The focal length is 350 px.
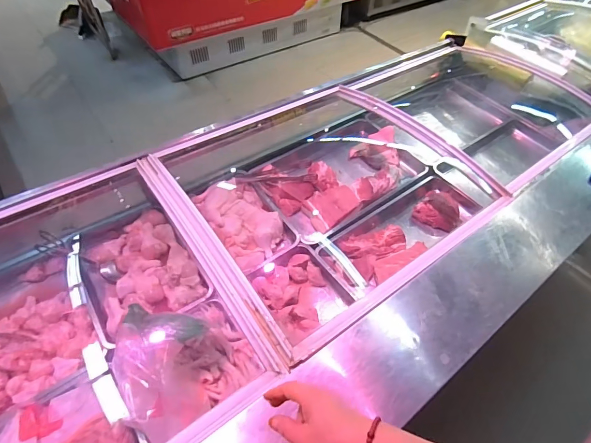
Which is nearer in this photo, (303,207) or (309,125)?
(303,207)

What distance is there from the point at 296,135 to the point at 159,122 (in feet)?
4.579

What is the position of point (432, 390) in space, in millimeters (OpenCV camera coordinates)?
(250, 308, 623)

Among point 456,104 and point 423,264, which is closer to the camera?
point 423,264

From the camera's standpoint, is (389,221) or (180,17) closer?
(389,221)

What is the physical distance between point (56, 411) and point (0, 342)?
0.852 ft

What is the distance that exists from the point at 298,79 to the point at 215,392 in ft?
7.613

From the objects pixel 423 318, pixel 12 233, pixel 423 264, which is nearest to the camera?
pixel 423 318

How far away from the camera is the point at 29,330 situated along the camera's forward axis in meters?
0.960

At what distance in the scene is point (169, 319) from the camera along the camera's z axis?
2.864 feet

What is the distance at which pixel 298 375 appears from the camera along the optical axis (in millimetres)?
640

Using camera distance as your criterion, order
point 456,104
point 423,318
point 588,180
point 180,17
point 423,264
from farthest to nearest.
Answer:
point 180,17 → point 456,104 → point 588,180 → point 423,264 → point 423,318

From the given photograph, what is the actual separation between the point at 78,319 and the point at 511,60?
1774mm

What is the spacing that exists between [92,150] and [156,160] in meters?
1.445

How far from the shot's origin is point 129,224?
3.751 feet

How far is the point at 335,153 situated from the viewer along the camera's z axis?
1367 mm

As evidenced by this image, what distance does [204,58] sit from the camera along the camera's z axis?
97.73 inches

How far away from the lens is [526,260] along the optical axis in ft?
2.547

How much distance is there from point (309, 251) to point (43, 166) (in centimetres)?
173.4

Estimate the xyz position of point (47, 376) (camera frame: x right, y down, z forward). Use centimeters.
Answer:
(-57.6, 36.4, 89.5)

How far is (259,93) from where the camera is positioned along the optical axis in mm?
2511

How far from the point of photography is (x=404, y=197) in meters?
1.253

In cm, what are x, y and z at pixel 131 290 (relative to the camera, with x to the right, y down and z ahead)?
(-44.2, 18.9, 101.7)
